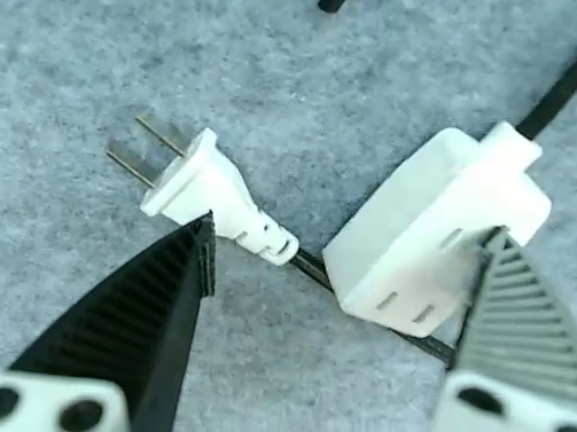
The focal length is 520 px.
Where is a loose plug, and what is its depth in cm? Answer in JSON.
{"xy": [209, 185], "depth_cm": 12.4}
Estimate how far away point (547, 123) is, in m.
0.116
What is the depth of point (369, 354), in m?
0.172
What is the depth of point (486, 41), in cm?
10.9
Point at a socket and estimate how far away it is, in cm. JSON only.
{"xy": [437, 227], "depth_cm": 11.4}
